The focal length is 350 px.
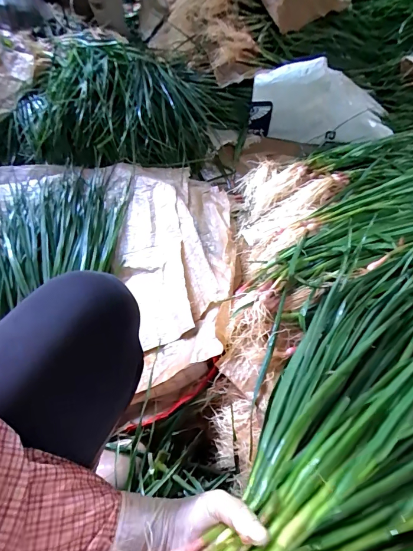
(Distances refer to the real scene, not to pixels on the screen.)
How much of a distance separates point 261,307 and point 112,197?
538 mm

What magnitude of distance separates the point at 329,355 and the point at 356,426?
10.4cm

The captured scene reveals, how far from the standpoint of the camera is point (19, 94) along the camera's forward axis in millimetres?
939

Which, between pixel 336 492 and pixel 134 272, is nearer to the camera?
pixel 336 492

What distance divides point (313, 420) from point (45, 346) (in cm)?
28.7

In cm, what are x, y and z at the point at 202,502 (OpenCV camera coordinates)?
(-0.4, 21.6, 32.7)

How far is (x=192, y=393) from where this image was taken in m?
0.586

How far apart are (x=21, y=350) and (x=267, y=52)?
1.238 metres

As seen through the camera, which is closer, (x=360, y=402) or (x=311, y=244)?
(x=360, y=402)

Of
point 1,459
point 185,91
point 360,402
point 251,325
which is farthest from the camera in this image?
point 185,91

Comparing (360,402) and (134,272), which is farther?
(134,272)

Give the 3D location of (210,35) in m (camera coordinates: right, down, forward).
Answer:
(0.013, -0.804, 1.184)

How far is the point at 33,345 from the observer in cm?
31.7

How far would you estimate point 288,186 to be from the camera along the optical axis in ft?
2.508

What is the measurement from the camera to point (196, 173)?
42.92 inches

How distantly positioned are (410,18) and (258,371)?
63.98 inches

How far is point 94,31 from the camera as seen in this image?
3.291ft

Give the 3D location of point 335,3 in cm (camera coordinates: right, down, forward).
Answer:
(46.1, -97.1, 127.1)

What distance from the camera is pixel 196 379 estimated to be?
61.1 centimetres

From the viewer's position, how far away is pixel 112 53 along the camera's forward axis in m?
0.977

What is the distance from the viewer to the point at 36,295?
0.341 metres

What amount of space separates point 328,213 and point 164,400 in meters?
0.458

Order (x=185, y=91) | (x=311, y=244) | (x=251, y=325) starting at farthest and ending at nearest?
(x=185, y=91) > (x=311, y=244) > (x=251, y=325)
